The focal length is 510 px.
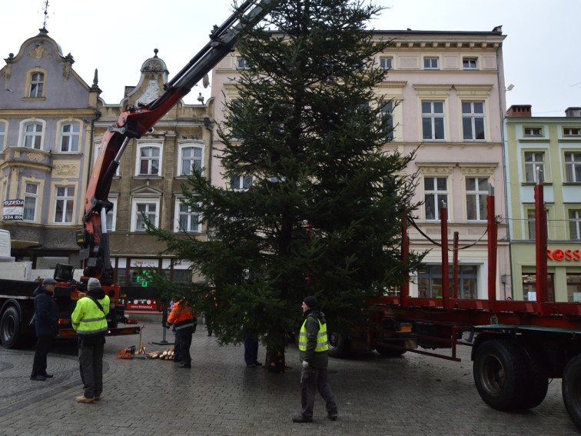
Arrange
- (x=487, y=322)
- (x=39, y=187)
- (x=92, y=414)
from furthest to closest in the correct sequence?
(x=39, y=187)
(x=487, y=322)
(x=92, y=414)

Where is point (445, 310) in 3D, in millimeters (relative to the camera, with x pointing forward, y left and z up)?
(9144, -2765, -1647)

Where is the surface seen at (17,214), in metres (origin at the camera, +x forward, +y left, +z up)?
(25.15, 13.56, 0.19)

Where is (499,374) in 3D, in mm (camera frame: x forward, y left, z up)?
(7440, -3039, -2264)

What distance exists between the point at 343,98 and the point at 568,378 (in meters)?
5.98

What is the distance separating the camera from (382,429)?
251 inches

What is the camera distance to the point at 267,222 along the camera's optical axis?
9339 millimetres

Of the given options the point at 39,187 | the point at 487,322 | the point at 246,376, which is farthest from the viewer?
the point at 39,187

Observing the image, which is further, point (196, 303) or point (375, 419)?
point (196, 303)

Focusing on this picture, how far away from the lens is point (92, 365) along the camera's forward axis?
743 centimetres

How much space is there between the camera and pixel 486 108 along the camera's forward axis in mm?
25857

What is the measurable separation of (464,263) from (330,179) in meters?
17.2

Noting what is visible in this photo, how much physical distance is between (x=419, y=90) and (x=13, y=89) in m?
21.7

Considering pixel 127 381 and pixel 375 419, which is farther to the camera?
pixel 127 381

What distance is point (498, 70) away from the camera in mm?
25974

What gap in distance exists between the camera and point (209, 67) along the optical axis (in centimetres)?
1291

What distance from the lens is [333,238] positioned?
8.45 metres

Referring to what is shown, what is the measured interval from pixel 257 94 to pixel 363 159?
93.3 inches

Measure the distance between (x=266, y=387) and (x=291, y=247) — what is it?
247 centimetres

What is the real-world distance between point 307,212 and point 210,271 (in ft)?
6.33

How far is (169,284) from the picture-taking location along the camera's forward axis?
8.91 m

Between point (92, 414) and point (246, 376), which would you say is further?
point (246, 376)

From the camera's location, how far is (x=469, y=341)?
27.6 ft
